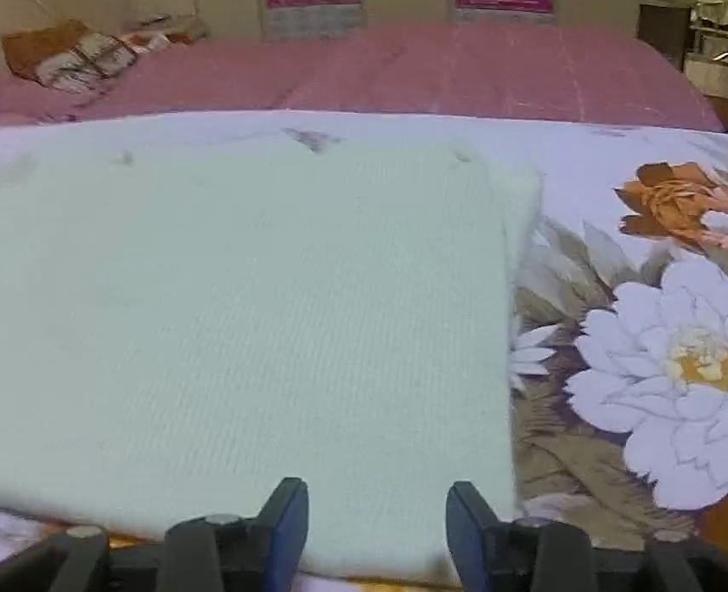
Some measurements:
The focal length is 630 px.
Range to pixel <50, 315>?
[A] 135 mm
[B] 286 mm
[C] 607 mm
[B]
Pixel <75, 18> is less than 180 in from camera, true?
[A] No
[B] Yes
[B]
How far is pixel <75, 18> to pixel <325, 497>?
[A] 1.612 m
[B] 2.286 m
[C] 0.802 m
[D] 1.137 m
[B]
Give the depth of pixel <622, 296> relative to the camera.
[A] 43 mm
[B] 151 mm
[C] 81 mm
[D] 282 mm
[D]
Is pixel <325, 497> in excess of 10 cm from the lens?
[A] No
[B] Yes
[B]
